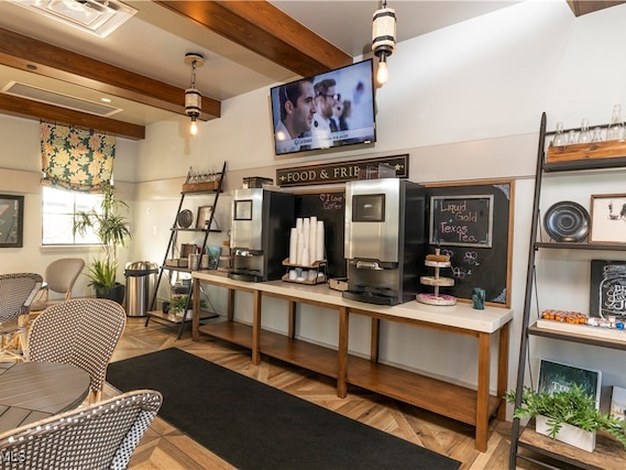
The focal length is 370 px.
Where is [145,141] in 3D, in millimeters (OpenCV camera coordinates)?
(-2890, -1613, 6227)

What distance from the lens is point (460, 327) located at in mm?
2343

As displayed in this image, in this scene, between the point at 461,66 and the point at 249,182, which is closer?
the point at 461,66

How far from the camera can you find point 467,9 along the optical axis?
2.72 meters

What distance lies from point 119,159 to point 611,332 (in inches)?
267

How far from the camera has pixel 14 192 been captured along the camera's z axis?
16.8ft

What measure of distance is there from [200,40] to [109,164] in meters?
3.83

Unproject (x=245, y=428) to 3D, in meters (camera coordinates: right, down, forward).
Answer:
(-0.45, 1.30, 2.44)

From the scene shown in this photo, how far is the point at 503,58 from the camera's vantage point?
8.80 ft

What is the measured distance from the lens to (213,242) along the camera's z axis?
490 cm

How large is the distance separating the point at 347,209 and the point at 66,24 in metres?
2.82

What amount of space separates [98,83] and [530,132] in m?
3.98

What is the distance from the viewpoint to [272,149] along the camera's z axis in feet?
13.7

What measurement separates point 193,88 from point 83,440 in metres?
3.62

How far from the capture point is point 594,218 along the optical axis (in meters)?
2.21

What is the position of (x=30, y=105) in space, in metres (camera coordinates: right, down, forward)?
(-3.87, -1.77, 4.89)

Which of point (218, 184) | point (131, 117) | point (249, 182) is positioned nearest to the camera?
point (249, 182)

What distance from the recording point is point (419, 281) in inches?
114

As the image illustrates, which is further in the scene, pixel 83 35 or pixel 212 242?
pixel 212 242

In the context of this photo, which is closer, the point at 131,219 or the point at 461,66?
the point at 461,66

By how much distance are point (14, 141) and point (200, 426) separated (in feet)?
17.1

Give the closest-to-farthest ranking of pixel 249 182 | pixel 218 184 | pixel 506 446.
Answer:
1. pixel 506 446
2. pixel 249 182
3. pixel 218 184

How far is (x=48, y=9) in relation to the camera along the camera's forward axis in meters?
2.76
